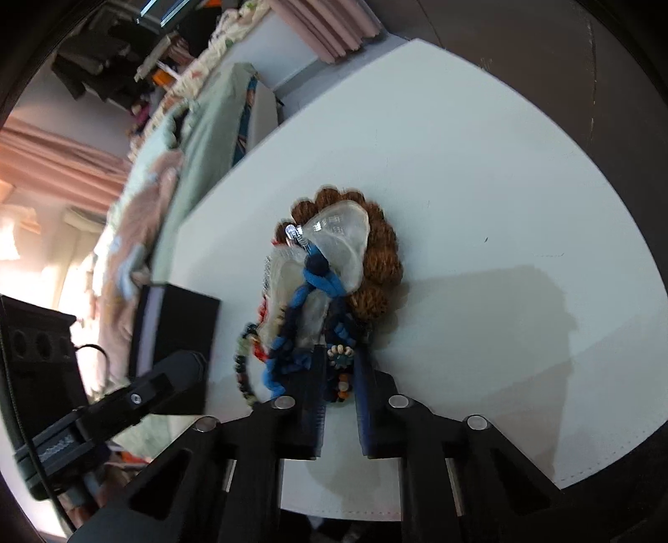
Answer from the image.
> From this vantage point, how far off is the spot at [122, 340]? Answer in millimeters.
330
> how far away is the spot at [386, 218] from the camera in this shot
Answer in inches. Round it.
5
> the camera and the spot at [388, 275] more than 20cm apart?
No.
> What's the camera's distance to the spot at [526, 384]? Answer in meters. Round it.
0.07
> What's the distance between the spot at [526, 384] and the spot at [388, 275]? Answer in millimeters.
74
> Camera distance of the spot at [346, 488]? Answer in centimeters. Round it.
10
